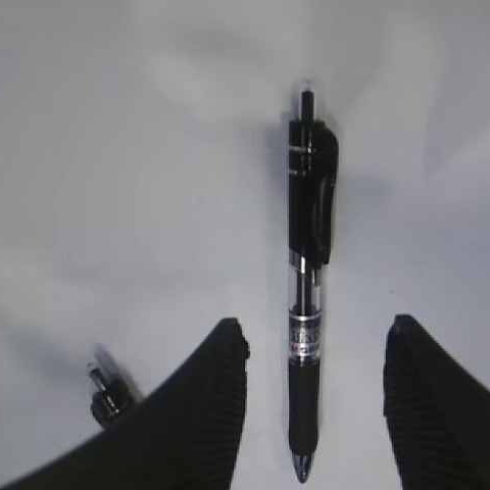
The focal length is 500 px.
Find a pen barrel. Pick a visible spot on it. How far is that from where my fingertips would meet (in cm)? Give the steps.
Where the fingertips would meet: at (311, 330), depth ≈ 12.1 cm
Pen barrel: at (304, 375), depth ≈ 18.0 cm
Ahead = object depth - fingertip depth = 18.0 - 12.1 = 5.9 cm
Right of the fingertips ≈ -0.3 cm
Down from the fingertips ≈ 2.8 cm
Distance = √(ahead² + right² + down²) = √(5.9² + (-0.3)² + 2.8²) = 6.5 cm
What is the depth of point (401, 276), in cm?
17.6
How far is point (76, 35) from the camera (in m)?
0.16
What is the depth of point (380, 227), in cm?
17.2
